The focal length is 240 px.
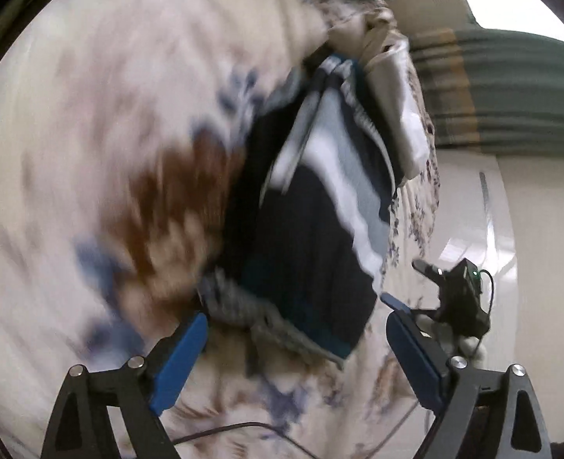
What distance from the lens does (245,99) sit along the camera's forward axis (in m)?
0.240

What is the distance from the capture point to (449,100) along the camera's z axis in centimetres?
127.0

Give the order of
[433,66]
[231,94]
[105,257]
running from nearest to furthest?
[105,257]
[231,94]
[433,66]

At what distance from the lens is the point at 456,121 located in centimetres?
135.0

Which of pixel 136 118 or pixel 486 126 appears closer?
pixel 136 118

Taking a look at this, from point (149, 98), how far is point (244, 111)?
10.6cm

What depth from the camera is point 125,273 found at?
160 mm

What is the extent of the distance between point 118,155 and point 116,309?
12.2 centimetres

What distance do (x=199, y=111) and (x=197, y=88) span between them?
2.8 cm

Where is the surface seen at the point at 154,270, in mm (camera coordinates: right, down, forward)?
(-108, 33, 179)

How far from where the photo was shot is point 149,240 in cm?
17.7

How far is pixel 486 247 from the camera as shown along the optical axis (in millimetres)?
1010

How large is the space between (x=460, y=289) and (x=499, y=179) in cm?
167.7

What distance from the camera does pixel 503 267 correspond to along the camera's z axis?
898mm

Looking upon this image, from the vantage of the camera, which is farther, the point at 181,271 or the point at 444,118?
the point at 444,118

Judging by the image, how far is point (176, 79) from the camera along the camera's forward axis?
0.609 feet

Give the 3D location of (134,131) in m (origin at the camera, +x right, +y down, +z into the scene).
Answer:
(-0.125, -0.084, 0.161)
